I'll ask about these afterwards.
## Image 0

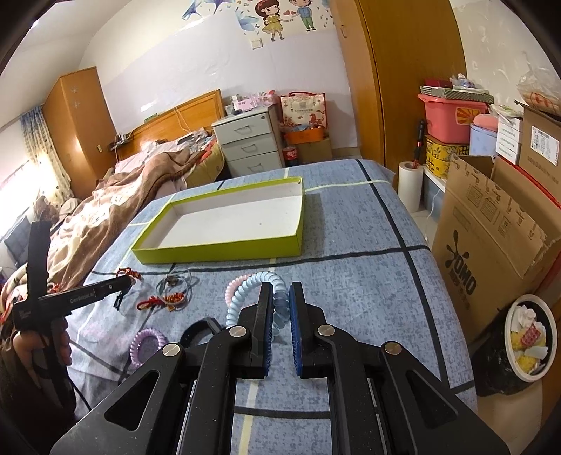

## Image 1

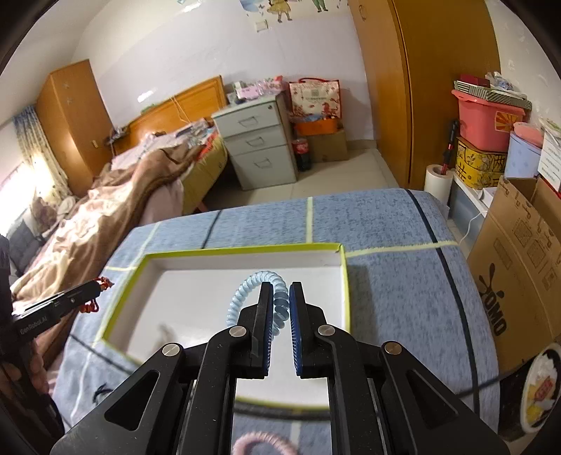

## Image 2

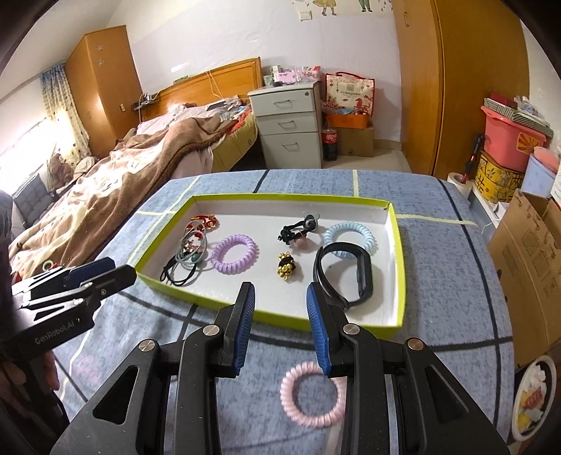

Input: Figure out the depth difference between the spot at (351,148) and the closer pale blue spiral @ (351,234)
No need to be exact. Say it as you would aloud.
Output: One hundred seventeen centimetres.
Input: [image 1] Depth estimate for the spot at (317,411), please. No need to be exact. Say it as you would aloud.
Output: Twelve centimetres.
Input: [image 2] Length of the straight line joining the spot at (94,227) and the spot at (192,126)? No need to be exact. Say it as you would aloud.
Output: Sixty-eight centimetres.
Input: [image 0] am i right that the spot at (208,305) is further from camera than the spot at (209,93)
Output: Nope.
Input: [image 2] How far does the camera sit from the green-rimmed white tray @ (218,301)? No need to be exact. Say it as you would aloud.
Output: Seventeen centimetres.
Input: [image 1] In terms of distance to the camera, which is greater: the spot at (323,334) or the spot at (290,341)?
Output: The spot at (290,341).
